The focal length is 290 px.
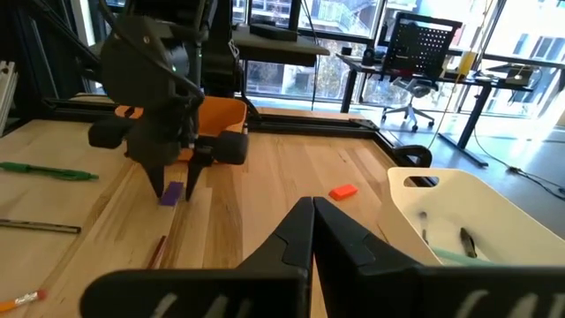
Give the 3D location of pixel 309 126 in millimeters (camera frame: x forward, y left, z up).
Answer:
(678, -52, 77)

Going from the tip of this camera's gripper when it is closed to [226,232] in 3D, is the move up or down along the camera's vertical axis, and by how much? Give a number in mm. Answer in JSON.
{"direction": "down", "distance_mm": 72}

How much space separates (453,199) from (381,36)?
11.394 ft

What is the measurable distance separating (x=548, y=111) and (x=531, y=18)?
1.248 m

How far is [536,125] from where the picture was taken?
12.357ft

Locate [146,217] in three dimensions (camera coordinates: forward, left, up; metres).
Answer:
(0.358, 0.178, -0.073)

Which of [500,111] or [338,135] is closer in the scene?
[338,135]

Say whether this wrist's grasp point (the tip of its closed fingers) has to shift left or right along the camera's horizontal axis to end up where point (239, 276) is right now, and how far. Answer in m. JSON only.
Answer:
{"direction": "left", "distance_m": 0.016}

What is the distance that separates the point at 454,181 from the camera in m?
0.413

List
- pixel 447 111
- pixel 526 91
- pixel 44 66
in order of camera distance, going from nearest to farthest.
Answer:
pixel 44 66 → pixel 526 91 → pixel 447 111

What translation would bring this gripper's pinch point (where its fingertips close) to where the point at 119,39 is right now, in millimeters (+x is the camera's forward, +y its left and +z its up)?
(119, 146, 115)

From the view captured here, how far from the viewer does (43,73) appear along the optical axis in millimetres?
546

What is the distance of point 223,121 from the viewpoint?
56.1cm

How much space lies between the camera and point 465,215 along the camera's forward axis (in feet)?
1.337

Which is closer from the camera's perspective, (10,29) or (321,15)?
(10,29)

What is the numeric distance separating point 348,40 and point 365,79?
52.7 centimetres

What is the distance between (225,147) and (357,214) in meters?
0.218

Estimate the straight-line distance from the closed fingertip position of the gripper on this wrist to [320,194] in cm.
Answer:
35.2

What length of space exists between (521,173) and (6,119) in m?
3.518

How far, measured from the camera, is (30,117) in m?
0.547

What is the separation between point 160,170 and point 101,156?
7.16 inches

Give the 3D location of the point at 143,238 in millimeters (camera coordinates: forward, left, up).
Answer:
(328, 166, -91)

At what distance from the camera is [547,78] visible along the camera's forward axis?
11.933ft

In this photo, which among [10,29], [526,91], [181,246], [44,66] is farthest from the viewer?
[526,91]

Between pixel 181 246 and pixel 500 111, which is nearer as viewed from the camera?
pixel 181 246

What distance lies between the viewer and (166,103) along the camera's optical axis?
0.259m

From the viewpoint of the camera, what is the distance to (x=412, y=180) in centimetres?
46.4
